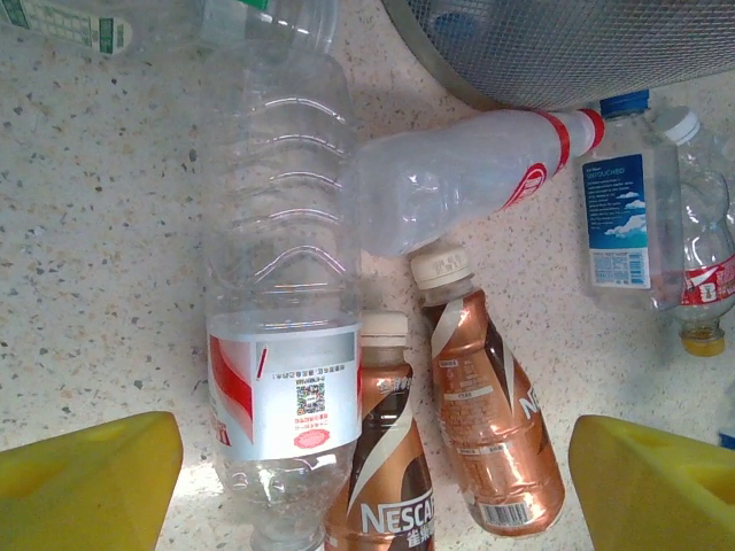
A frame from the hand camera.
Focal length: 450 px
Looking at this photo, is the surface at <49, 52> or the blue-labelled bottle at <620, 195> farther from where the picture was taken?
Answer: The farther one is the blue-labelled bottle at <620, 195>.
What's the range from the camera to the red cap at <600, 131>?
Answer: 30.0 cm from the camera.
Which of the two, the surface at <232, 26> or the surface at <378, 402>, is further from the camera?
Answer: The surface at <378, 402> lies farther out.
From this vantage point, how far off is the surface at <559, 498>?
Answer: It's roughly 24.8 cm from the lens.
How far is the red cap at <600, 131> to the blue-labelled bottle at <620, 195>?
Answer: I'd say 4.6 cm.
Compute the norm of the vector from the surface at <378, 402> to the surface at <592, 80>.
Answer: 19.4 cm
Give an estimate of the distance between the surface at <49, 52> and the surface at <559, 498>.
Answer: Around 32.4 cm, point to point.
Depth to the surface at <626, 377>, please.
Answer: Estimated at 38.6 cm.
